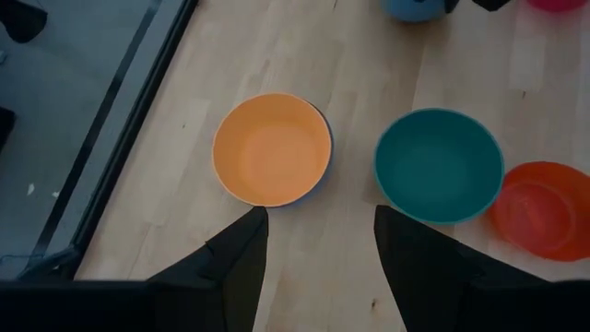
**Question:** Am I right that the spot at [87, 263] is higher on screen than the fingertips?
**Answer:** No

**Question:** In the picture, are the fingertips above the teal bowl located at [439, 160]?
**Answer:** No

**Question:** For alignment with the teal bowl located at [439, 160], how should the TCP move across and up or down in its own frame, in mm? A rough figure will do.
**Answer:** Right by 186mm and down by 75mm

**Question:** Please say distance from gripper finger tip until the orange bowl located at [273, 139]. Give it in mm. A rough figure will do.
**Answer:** About 346mm

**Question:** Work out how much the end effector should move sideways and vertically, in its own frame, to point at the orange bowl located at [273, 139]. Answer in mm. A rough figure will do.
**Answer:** Left by 47mm and down by 56mm

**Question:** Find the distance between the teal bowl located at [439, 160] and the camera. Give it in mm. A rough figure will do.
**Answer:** About 413mm

